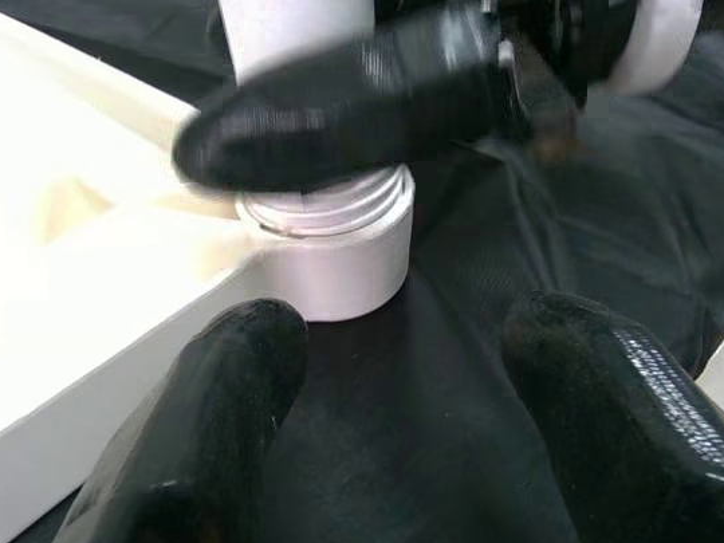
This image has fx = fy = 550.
| which farther point (x=286, y=207) vs point (x=428, y=306) | Point (x=428, y=306). |
| which farther point (x=398, y=250) vs point (x=262, y=75) | Point (x=398, y=250). |
| depth to point (x=692, y=292) | 166 millimeters. |
| point (x=465, y=295) distance from lens | 168 millimeters. |
